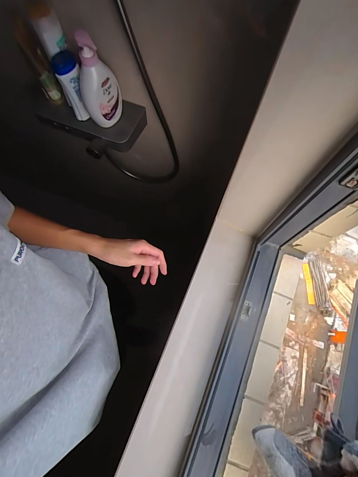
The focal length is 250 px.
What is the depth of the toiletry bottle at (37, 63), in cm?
61.8
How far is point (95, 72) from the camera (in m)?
0.558
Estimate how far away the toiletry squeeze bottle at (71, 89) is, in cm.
61.6
